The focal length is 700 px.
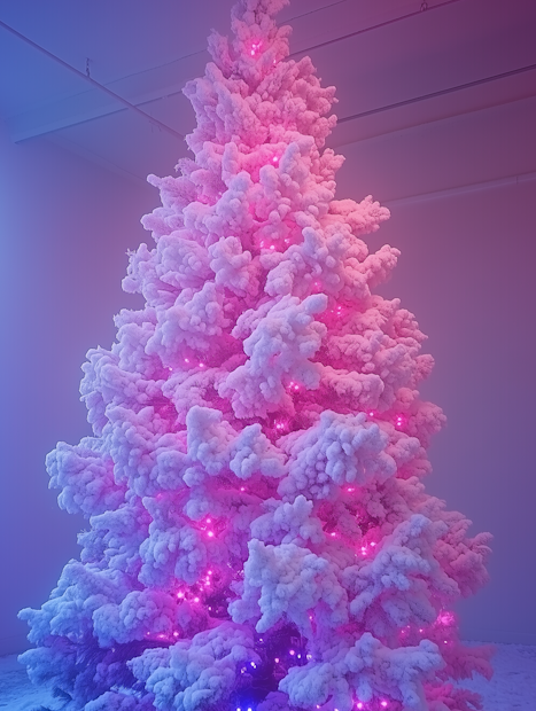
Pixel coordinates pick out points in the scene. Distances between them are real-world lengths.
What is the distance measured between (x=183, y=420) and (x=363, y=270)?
0.97 m

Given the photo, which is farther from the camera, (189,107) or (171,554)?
(189,107)

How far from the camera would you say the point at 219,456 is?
251 centimetres

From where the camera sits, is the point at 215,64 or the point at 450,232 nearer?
the point at 215,64

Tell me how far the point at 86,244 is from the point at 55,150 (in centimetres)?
74

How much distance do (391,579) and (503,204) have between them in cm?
424

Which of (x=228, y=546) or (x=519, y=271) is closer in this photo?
(x=228, y=546)

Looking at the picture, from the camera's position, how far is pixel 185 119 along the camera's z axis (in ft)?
16.5

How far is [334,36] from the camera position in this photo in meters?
3.97

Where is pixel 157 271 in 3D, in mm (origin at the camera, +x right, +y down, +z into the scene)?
(-468, -355, 2999)

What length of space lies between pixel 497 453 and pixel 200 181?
365 cm

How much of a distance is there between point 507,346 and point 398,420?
306 cm

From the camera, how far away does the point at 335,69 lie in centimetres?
444

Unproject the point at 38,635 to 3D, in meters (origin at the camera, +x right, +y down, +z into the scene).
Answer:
(-0.94, 1.15, 2.79)

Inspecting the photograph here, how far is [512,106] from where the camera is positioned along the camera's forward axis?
4.78m

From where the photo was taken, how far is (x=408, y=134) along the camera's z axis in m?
5.16

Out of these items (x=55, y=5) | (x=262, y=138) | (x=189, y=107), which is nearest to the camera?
(x=262, y=138)

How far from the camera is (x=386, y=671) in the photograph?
2.28 meters

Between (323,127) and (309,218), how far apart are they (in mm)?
574

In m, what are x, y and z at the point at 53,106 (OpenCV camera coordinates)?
(-1.49, -1.72, 4.96)

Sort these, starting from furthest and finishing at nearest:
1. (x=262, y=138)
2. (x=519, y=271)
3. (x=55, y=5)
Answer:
(x=519, y=271), (x=55, y=5), (x=262, y=138)

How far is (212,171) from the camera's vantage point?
3.07m

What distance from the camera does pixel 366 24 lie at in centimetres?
388
